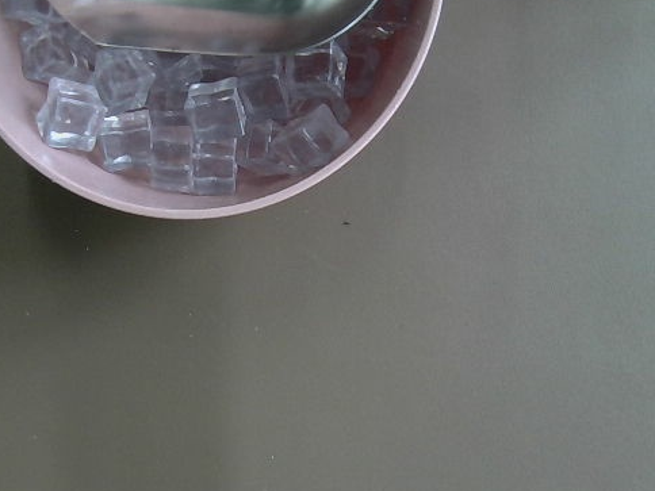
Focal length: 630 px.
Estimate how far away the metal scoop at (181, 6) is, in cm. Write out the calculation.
True size ~ 13.1 cm
Edges: (54, 6), (370, 6)
Size in pixels = 370 - 54 = 316 px
Depth = focal length * true size / size in pixels = 630 * 13.1 / 316 = 26.1 cm
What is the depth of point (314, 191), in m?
0.338
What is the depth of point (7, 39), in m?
0.281
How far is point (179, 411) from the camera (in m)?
0.343
